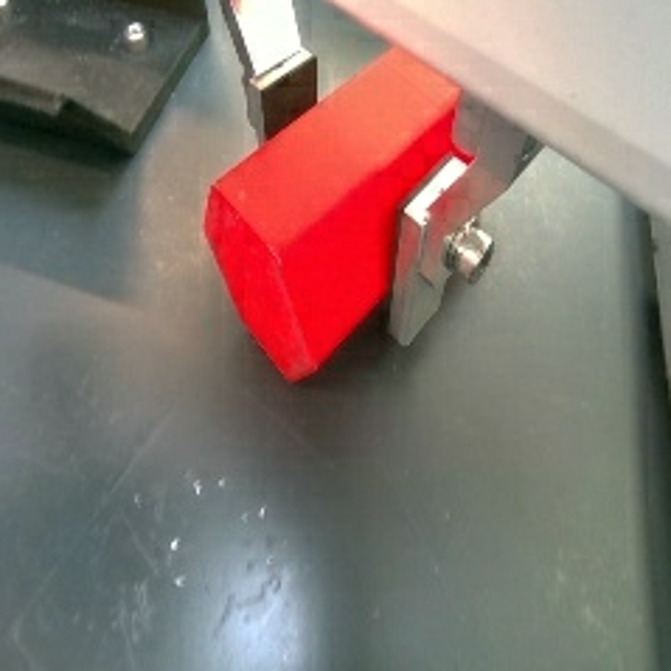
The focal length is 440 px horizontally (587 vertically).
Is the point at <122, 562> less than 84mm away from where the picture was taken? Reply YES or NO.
NO

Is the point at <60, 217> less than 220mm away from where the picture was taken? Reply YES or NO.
YES

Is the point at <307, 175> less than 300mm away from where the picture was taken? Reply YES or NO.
YES

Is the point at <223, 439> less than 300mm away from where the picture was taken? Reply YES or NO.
YES

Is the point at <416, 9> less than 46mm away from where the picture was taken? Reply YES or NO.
NO

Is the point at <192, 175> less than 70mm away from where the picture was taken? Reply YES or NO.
NO

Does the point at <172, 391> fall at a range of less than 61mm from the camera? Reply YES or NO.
NO

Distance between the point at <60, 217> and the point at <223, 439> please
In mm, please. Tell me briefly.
Close to 100mm.

